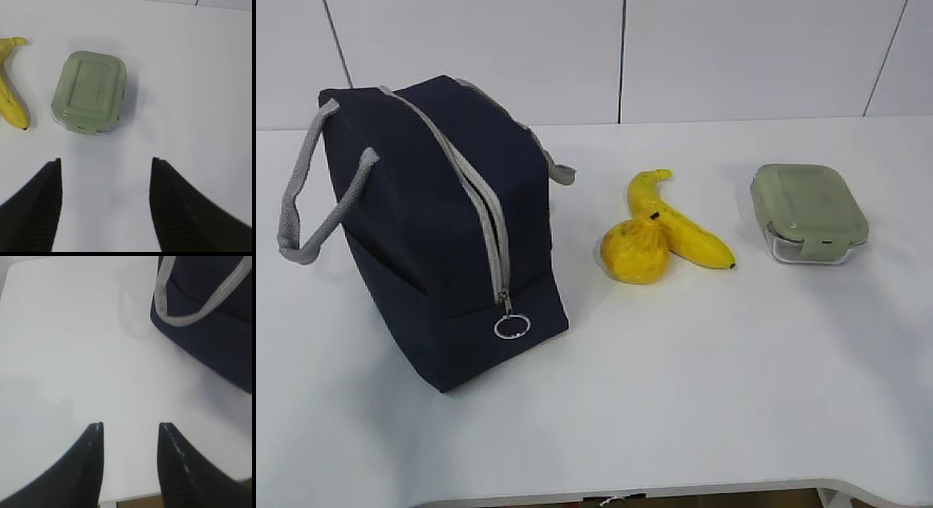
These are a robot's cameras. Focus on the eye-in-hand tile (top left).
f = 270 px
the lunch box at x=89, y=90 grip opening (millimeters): 103
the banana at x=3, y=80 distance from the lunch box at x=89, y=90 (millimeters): 148
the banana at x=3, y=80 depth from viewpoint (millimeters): 444
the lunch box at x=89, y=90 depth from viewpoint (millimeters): 416
